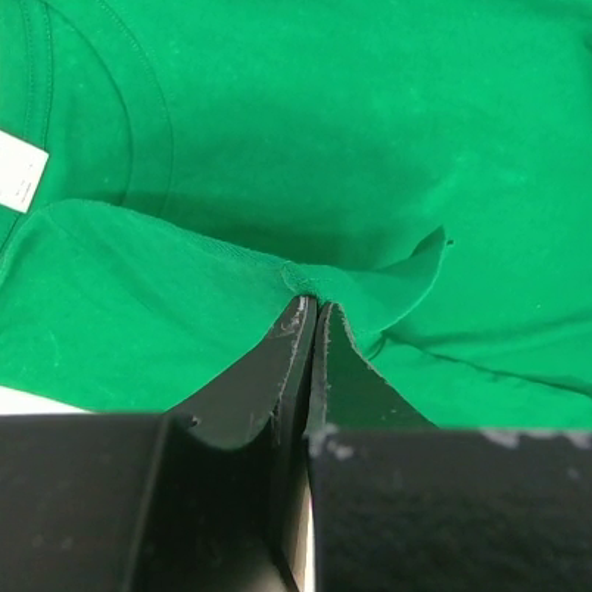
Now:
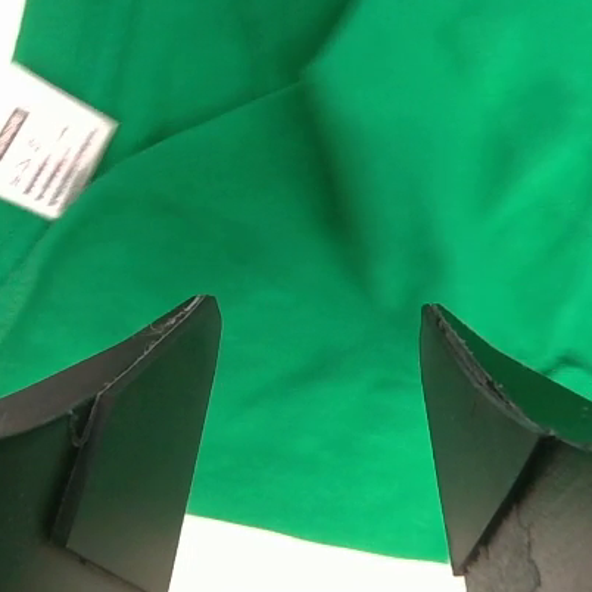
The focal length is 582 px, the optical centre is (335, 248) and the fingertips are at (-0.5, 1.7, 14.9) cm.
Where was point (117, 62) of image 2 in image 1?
[44, 119]
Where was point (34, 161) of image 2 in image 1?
[3, 176]
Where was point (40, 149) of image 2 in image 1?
[5, 169]
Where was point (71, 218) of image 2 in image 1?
[26, 231]
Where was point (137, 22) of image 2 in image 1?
[53, 97]
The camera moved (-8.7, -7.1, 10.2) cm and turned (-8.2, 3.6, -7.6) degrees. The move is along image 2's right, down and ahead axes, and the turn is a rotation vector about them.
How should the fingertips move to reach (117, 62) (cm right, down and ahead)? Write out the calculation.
Match in image 1: (44, 119)
Lens distortion: small
Without the rotation = (44, 119) rotated by (8.2, -3.6, 7.6) degrees = (8, -22)
Parallax in x = 8 - 117 = -109 px
Pixels from centre = 8 - 335 = -327 px
Depth = (focal length × move right - pixels from centre × move ahead) / parallax = (582 × (-8.7) - (-327) × 10.2) / (-109) = (-5063.4 - (-3335.4)) / (-109) = -1728 / (-109) = 15.9 cm
Right of the camera = (x - centre x) × depth / focal length = (117 - 335) × 15.9 / 582 = -6.0 cm
Down from the camera = (y - centre y) × depth / focal length = (62 - 248) × 15.9 / 582 = -5.1 cm
Offset = (right, down, depth) - fingertips = (-6.0, -5.1, 15.9) - (-0.5, 1.7, 14.9) = (-5.5, -6.8, 1.0) cm
Would closing now pinch that exact spot? no
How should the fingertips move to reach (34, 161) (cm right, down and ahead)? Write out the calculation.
Match in image 1: (3, 176)
Lens distortion: small
Without the rotation = (3, 176) rotated by (8.2, -3.6, 7.6) degrees = (-41, 35)
Parallax in y = 35 - 161 = -126 px
Pixels from centre = 35 - 248 = -213 px
Depth = (focal length × move down - pixels from centre × move ahead) / parallax = (582 × (-7.1) - (-213) × 10.2) / (-126) = (-4132.2 - (-2172.6)) / (-126) = -1959.6 / (-126) = 15.6 cm
Right of the camera = (x - centre x) × depth / focal length = (34 - 335) × 15.6 / 582 = -8.1 cm
Down from the camera = (y - centre y) × depth / focal length = (161 - 248) × 15.6 / 582 = -2.3 cm
Offset = (right, down, depth) - fingertips = (-8.1, -2.3, 15.6) - (-0.5, 1.7, 14.9) = (-7.6, -4.0, 0.7) cm
Would closing now pinch that exact spot? no
